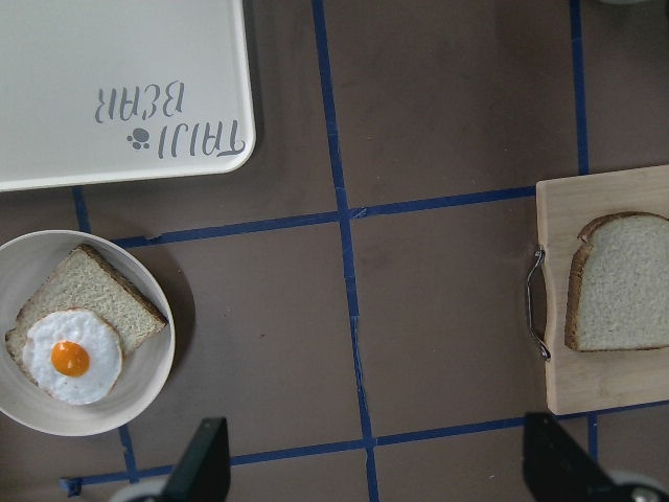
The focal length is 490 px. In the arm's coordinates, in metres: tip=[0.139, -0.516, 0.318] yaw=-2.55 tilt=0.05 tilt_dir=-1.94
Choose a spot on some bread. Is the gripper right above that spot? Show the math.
Bread: at (619, 274)
Going straight down, the gripper lands at: (337, 283)
Gap right in the image ≈ 0.266 m
Gap up in the image ≈ 0.005 m
Image right, in the arm's axes = (cos(yaw), sin(yaw)) = (cos(-2.55), sin(-2.55)) = (-0.830, -0.558)
Image up, in the arm's axes = (-sin(yaw), cos(yaw)) = (0.558, -0.830)
Move = gap right × image right + gap up × image up = 0.266 × (-0.830, -0.558) + 0.005 × (0.558, -0.830) = (-0.218, -0.153) m
New position = tip + move = (0.139, -0.516) + (-0.218, -0.153) = (-0.079, -0.669) m
Length of the move = √((-0.218)² + (-0.153)²) = 0.266 m
Lined up (within 0.02 m)? 0.266 ≥ 0.02, so no
